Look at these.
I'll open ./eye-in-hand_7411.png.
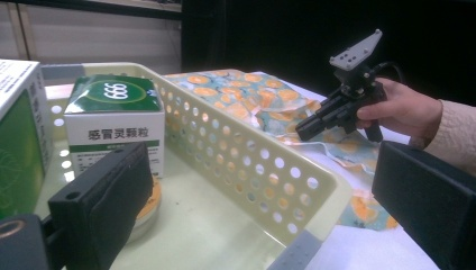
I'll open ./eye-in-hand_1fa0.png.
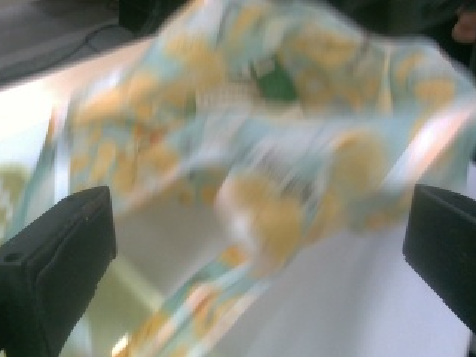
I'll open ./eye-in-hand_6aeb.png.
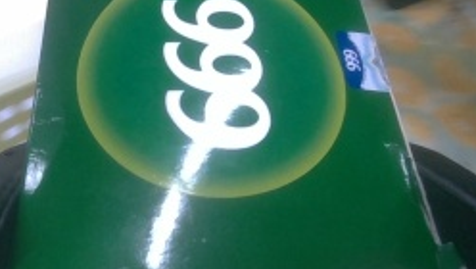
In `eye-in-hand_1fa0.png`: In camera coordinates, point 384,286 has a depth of 13 in.
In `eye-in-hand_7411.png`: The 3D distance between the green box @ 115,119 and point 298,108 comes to 15 in.
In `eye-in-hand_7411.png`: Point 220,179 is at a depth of 10 in.
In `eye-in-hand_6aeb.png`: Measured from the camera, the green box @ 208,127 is 3 in away.
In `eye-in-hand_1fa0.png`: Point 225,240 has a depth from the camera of 12 in.
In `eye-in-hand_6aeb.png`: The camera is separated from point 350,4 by 3 in.
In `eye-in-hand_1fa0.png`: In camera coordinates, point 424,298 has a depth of 13 in.
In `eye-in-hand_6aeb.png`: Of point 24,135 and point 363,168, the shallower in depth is point 363,168.
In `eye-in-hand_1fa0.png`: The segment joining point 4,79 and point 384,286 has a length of 63 in.
